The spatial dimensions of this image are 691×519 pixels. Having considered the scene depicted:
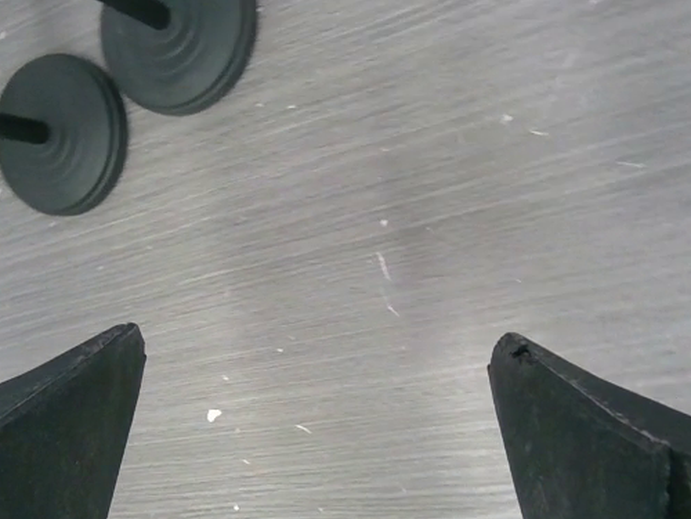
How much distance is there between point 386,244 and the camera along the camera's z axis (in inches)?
13.64

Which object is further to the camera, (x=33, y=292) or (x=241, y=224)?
(x=33, y=292)

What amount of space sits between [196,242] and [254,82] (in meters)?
0.108

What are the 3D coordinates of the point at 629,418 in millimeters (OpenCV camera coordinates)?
(42, 24, 90)

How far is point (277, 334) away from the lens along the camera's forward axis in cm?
37.2

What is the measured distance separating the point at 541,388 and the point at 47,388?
0.299ft

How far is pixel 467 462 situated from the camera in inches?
13.20

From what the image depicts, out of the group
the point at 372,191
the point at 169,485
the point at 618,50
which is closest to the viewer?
the point at 618,50

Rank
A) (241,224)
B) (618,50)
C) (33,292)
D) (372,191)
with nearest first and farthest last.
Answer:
(618,50)
(372,191)
(241,224)
(33,292)

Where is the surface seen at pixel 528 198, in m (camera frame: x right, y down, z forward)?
(0.097, -0.032, 0.320)

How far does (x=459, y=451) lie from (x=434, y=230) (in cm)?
12.5

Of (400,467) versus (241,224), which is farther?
(241,224)

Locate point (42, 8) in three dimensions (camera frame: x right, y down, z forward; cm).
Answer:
(-21.8, -18.0, 42.4)

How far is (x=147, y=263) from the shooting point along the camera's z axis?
0.402m

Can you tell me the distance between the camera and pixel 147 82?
0.377m

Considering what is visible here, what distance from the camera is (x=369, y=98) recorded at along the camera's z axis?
347mm

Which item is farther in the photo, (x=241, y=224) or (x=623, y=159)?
(x=241, y=224)

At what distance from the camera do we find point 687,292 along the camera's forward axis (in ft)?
0.974

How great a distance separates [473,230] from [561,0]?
0.125 m

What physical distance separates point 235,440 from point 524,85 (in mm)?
275

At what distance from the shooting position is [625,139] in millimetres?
303

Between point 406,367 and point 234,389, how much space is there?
0.116 meters

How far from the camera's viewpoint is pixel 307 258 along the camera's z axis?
0.363m
